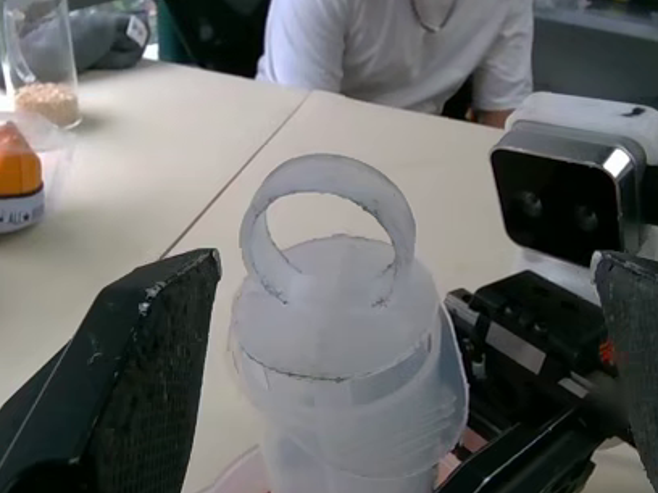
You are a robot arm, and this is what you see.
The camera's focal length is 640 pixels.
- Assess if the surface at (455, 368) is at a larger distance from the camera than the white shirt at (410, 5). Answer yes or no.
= No
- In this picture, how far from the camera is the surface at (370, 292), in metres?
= 0.117
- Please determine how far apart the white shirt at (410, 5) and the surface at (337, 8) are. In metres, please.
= 0.117
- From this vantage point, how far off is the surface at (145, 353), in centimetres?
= 7.2
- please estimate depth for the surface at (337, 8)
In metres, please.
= 0.917
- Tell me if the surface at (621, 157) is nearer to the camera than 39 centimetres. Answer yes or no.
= Yes
